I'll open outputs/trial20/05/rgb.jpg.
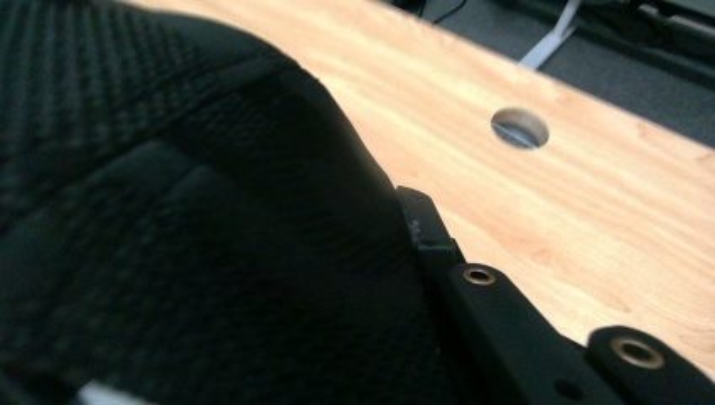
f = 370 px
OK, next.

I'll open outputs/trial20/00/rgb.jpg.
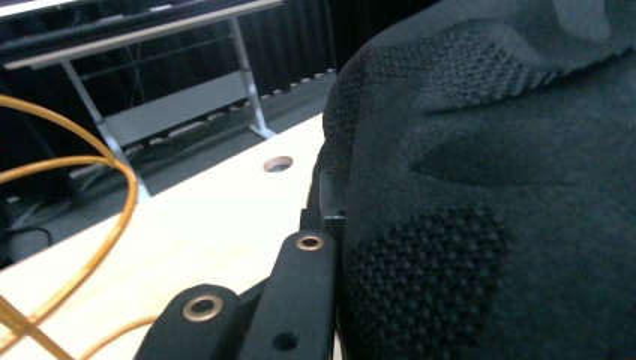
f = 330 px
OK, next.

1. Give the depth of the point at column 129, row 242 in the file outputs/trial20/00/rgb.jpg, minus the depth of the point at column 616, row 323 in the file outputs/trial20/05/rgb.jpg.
0.20 meters
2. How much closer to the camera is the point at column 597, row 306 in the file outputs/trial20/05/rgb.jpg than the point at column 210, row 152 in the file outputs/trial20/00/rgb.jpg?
1.68 meters
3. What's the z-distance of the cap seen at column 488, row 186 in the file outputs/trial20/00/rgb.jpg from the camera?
approximately 0.06 meters
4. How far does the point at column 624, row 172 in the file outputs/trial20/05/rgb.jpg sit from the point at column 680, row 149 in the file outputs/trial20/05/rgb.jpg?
approximately 0.07 meters
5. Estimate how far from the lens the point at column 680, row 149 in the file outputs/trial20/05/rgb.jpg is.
approximately 0.31 meters
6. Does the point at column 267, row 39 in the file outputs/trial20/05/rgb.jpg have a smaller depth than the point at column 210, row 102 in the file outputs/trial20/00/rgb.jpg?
yes
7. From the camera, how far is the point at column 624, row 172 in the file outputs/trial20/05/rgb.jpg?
approximately 0.30 meters
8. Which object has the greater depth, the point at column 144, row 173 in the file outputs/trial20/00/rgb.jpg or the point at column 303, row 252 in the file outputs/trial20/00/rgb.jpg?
the point at column 144, row 173 in the file outputs/trial20/00/rgb.jpg
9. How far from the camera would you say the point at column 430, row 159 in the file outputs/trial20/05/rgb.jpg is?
approximately 0.29 meters
